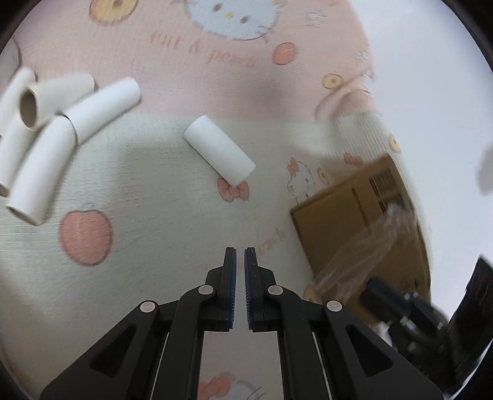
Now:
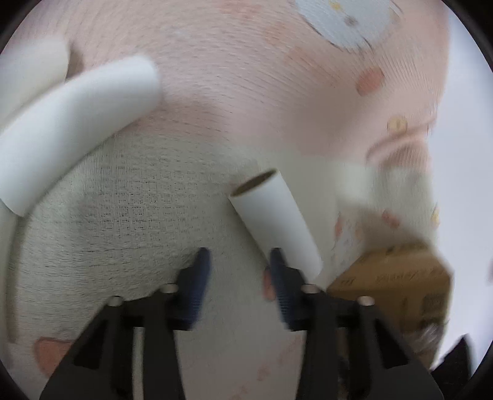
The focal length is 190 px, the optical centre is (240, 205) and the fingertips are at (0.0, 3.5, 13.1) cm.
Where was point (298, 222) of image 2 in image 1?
[228, 144]
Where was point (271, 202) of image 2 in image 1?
[199, 129]
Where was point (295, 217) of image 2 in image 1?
[223, 140]
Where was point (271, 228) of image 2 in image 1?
[206, 146]
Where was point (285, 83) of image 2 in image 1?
[213, 74]
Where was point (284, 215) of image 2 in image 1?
[212, 134]
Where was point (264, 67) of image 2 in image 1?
[196, 69]
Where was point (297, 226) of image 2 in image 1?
[226, 145]
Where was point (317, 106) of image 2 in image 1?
[245, 83]
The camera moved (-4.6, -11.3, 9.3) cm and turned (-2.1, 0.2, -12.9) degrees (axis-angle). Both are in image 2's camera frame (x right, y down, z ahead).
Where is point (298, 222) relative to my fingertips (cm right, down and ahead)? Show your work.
In image 1: (228, 144)
Lens distortion: too large to triangulate
Estimated depth ≈ 14.0 cm
Right of the camera = (x − centre x) × depth ÷ focal length = (298 − 240) × 14.0 ÷ 190 = 4.3 cm
Down from the camera = (y − centre y) × depth ÷ focal length = (222 − 205) × 14.0 ÷ 190 = 1.3 cm
From the fingertips = (right, down, depth) − fingertips = (4.3, 1.3, 14.0) − (0.0, 3.5, 13.1) = (4.3, -2.2, 0.9) cm
Is that point where the fingertips would close? no
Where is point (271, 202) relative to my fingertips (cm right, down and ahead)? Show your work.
In image 1: (199, 129)
Lens distortion: too large to triangulate
Estimated depth ≈ 12.7 cm
Right of the camera = (x − centre x) × depth ÷ focal length = (271 − 240) × 12.7 ÷ 190 = 2.1 cm
Down from the camera = (y − centre y) × depth ÷ focal length = (202 − 205) × 12.7 ÷ 190 = -0.2 cm
From the fingertips = (right, down, depth) − fingertips = (2.1, -0.2, 12.7) − (0.0, 3.5, 13.1) = (2.1, -3.7, -0.4) cm
Is that point where the fingertips would close? no
